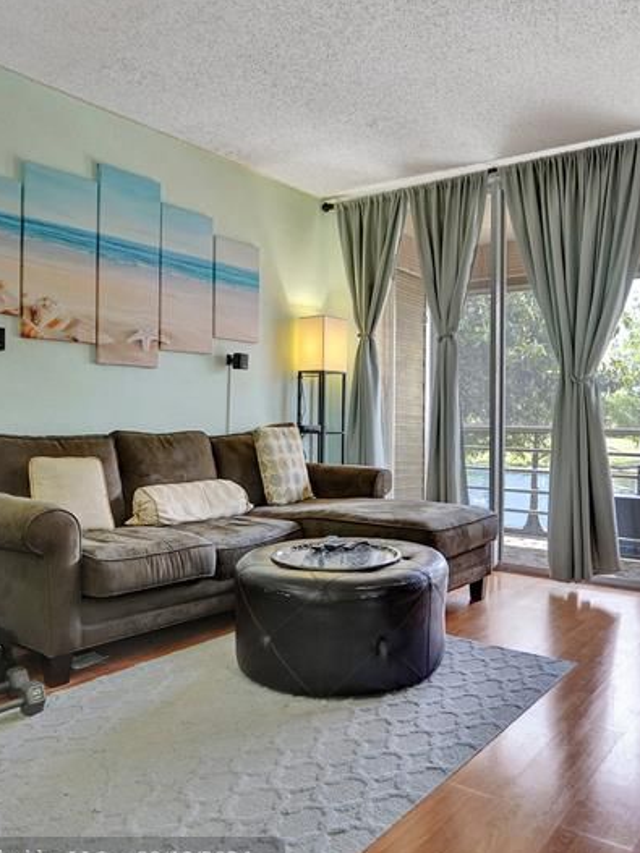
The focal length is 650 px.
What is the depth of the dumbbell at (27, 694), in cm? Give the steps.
Edges: (17, 666), (37, 714)
Actual size ~ 17.5 cm
Apparent size = sqrt((37 - 17)**2 + (714 - 666)**2) = 52 px
Distance = focal length * actual size / apparent size = 650 * 17.5 / 52 = 218.8 cm
